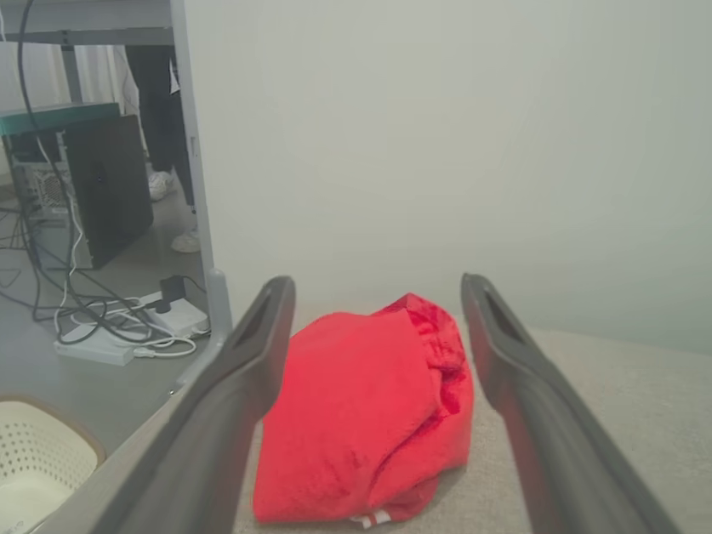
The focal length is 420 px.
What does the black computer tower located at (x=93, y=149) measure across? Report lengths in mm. 476
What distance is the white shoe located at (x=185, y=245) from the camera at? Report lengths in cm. 156.2
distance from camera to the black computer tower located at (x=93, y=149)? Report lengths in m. 1.339
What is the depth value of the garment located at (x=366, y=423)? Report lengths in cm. 24.6
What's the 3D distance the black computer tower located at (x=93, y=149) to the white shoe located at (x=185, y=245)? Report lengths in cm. 43.5
